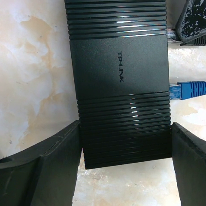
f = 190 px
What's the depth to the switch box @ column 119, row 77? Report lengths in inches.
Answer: 4.9in.
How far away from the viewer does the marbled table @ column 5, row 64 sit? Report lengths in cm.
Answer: 14.8cm.
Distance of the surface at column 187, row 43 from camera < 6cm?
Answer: Nope.
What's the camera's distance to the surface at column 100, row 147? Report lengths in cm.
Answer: 13.1cm.
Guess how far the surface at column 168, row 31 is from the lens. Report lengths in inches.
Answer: 5.4in.
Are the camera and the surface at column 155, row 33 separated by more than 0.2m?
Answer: Nope.
